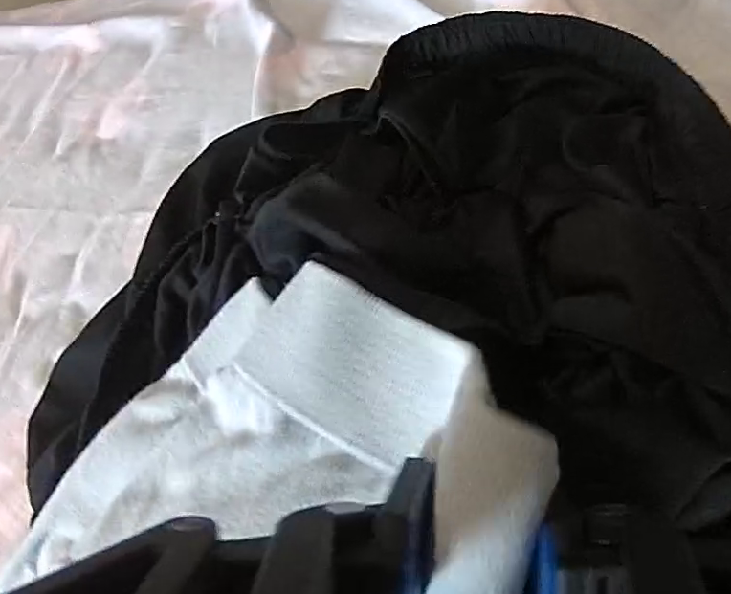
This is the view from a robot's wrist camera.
When the spot at pixel [667, 321] and the spot at pixel [11, 496] are compared by camera distance, the farther is the spot at pixel [11, 496].
Relative to the camera, the spot at pixel [496, 70] sits at a depth of 31 centimetres.
Relative to the camera, the spot at pixel [58, 247] is deeper than the spot at pixel [362, 349] by 23 centimetres.
The spot at pixel [721, 313] sits 18 centimetres from the camera.
The scene depth at the spot at pixel [346, 453] is 17 centimetres.
The distance of the spot at pixel [362, 349] from the spot at pixel [667, 321] is about 8 centimetres.
